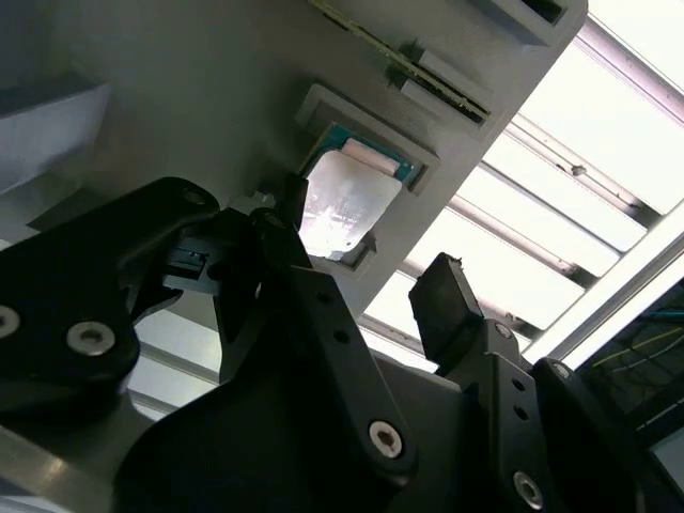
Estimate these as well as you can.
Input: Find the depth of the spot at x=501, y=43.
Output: about 153 millimetres
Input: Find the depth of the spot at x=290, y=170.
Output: about 177 millimetres
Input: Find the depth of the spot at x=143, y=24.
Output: about 150 millimetres
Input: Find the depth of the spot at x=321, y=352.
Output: about 73 millimetres
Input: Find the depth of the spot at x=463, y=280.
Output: about 137 millimetres
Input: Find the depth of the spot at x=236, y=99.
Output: about 163 millimetres
